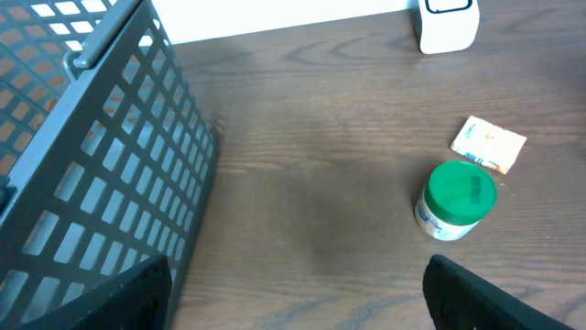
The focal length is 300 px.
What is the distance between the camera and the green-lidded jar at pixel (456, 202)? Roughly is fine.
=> Around 30 cm
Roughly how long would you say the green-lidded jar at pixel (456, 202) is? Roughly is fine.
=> Around 10 cm
